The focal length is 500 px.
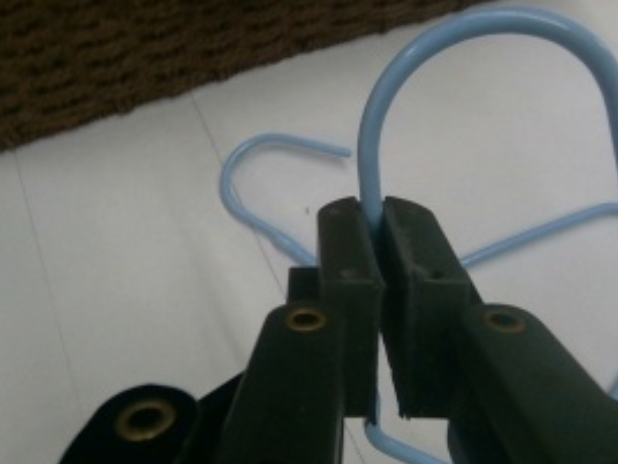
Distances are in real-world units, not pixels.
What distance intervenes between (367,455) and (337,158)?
0.136 m

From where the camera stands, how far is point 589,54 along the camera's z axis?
0.289 ft

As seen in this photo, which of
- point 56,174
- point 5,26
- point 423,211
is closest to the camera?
point 423,211

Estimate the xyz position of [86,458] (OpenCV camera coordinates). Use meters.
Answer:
(-0.022, 0.023, 0.052)

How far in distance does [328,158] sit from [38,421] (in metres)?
0.168

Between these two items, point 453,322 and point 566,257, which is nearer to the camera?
point 453,322

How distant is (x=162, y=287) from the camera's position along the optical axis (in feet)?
0.731

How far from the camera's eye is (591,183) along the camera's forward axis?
247 millimetres

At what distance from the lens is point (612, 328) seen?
0.216 meters

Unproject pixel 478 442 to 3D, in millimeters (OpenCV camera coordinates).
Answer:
(23, 28, 66)

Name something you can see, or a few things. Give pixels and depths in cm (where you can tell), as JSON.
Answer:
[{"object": "white table sheet", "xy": [44, 322], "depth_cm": 21.6}, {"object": "blue wire hanger", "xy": [501, 24]}]

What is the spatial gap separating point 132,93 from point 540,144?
211 millimetres

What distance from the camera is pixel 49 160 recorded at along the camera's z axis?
24.9cm

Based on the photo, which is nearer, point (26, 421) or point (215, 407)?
point (215, 407)

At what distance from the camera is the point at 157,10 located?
0.718 ft

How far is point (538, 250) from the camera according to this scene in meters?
0.232

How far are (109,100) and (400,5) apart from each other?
0.163 metres

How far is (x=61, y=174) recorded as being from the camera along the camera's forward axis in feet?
0.807
